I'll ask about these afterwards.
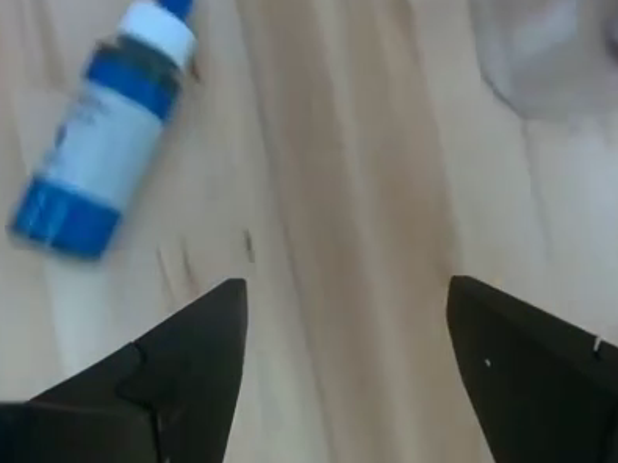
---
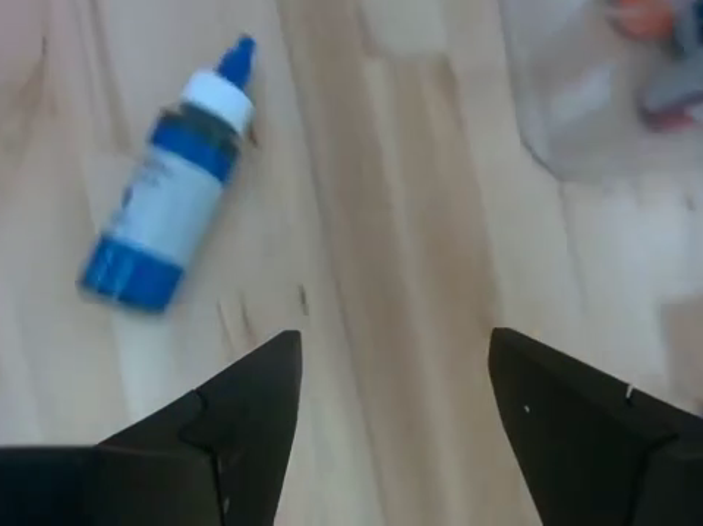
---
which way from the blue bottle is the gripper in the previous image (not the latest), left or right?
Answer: right
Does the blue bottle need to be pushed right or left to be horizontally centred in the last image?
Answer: right
